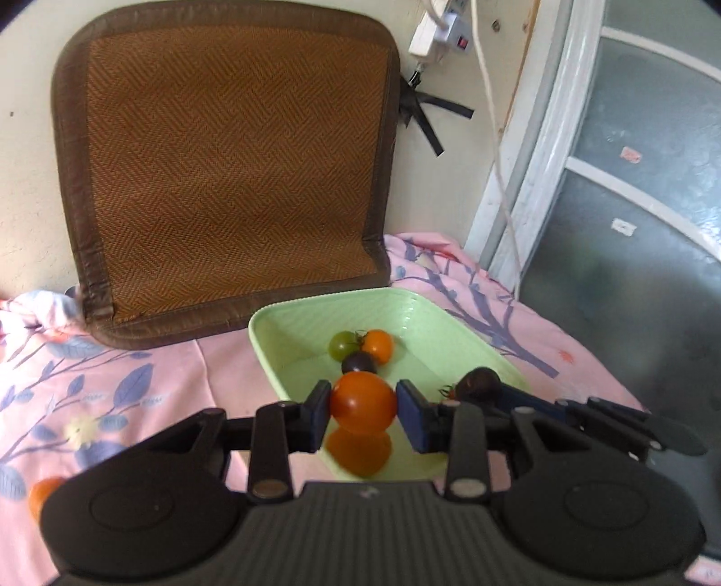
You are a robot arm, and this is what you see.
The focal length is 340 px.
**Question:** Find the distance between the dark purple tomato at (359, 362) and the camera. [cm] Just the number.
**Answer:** 25.9

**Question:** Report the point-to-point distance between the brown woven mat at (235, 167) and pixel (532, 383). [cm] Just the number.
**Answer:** 38.0

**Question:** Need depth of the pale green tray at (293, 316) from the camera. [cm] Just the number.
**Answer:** 26.4

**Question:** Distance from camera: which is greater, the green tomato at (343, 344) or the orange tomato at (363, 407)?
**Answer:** green tomato

